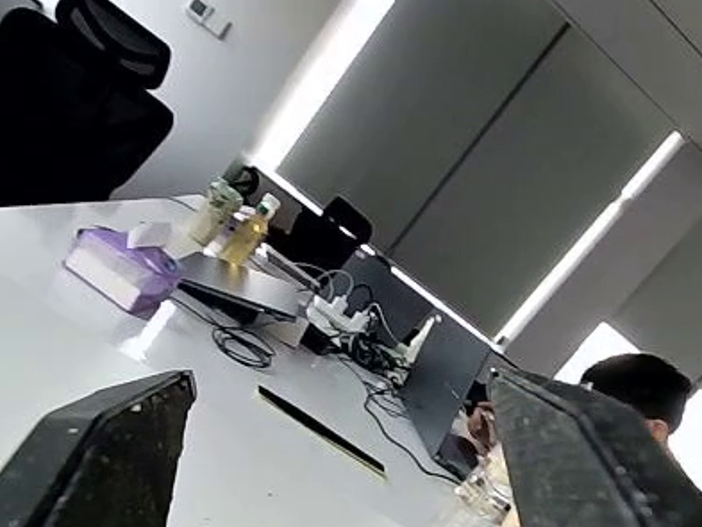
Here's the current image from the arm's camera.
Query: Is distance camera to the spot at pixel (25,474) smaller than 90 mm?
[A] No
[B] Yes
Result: B
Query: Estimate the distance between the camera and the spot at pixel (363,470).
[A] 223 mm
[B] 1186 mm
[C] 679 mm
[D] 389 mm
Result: C
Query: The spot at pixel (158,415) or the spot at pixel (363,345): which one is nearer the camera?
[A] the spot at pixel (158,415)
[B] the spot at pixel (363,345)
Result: A
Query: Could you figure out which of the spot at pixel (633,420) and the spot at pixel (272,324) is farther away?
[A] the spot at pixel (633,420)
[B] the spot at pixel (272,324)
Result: B
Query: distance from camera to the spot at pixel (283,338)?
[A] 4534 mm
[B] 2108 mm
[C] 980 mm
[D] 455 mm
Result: C
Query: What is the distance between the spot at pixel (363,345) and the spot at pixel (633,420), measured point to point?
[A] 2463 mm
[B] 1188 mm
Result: B
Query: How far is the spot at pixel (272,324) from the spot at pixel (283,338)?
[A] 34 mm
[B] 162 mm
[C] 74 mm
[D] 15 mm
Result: A
